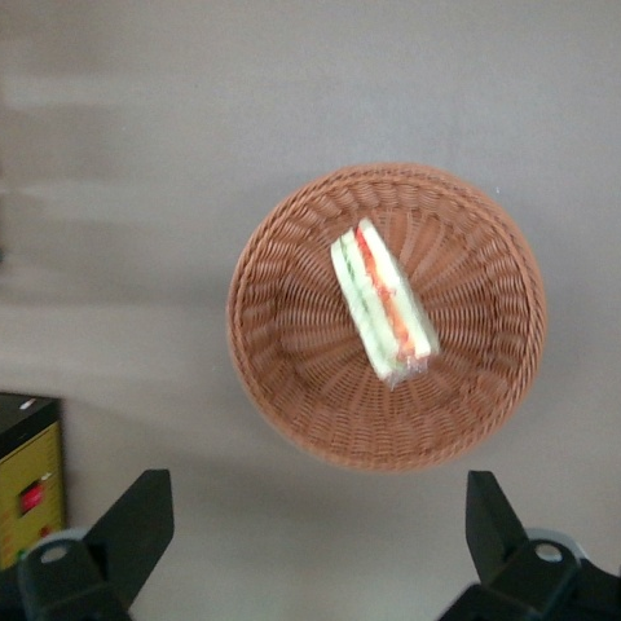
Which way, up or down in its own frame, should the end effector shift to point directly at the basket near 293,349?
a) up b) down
b) down
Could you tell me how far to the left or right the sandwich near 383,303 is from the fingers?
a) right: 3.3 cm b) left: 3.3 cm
a) right: 3.3 cm
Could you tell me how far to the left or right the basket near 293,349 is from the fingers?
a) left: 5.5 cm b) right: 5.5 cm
a) left: 5.5 cm
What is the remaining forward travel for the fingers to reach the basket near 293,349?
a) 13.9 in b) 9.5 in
a) 13.9 in
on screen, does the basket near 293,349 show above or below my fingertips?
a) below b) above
b) above
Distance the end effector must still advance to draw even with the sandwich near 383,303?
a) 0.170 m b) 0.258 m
b) 0.258 m
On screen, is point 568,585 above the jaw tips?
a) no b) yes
a) no
